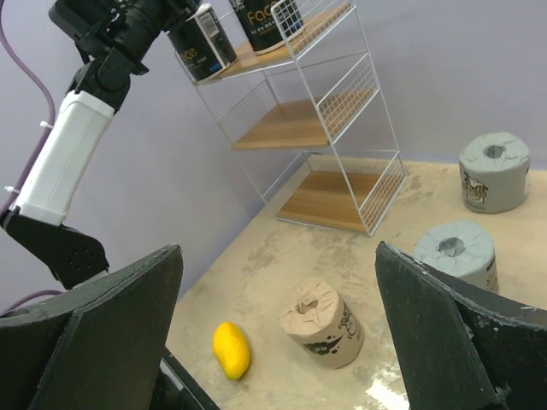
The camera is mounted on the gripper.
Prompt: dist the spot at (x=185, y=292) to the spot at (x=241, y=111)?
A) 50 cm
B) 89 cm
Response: A)

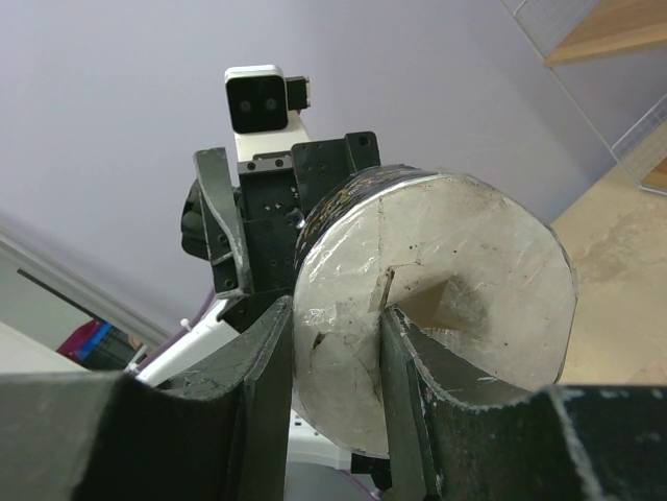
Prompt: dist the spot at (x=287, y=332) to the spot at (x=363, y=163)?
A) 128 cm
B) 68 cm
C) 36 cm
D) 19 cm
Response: D)

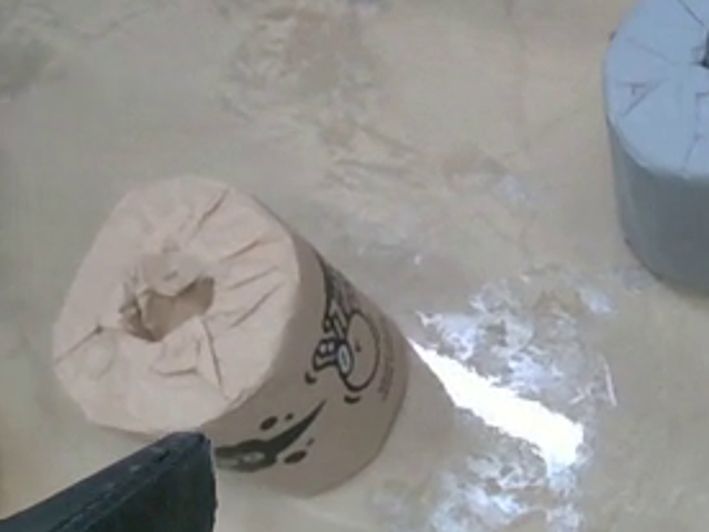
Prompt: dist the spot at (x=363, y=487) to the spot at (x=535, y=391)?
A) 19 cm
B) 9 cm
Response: B)

